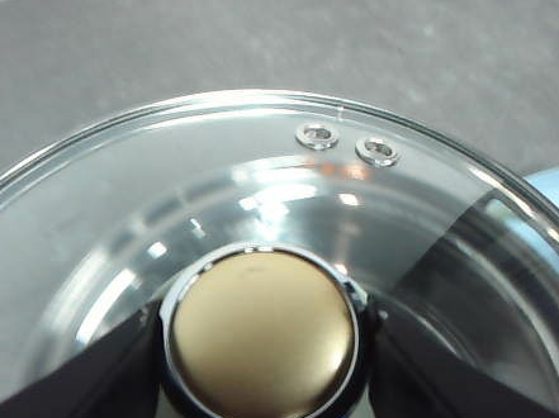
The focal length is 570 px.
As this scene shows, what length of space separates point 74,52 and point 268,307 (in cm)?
51.1

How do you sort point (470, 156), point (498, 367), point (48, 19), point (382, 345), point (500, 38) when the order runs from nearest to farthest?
point (382, 345)
point (498, 367)
point (470, 156)
point (500, 38)
point (48, 19)

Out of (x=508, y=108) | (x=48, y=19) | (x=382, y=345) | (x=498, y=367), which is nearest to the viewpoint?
(x=382, y=345)

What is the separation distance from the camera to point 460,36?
1.804 feet

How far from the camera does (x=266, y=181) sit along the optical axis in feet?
0.596

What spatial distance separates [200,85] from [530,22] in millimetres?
320

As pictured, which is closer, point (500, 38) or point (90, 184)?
point (90, 184)

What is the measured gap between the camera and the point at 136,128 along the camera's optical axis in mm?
189

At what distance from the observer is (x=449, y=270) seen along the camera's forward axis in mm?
174

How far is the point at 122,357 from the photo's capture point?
0.099 m

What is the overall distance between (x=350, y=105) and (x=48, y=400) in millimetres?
139

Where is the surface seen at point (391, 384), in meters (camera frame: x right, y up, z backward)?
(0.020, -0.031, -0.104)

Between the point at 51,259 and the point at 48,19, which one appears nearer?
the point at 51,259

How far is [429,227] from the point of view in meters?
0.176

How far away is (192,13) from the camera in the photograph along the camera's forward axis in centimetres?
58.1

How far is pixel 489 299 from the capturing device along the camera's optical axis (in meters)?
0.169

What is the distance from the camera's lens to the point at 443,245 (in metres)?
0.175

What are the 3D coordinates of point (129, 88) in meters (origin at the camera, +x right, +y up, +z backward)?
(-0.137, 0.111, -0.521)

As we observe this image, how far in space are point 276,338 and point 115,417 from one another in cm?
3.1

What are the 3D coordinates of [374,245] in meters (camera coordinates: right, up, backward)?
(0.029, -0.011, -0.179)

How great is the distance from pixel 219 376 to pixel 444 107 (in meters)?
0.439

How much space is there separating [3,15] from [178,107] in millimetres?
495
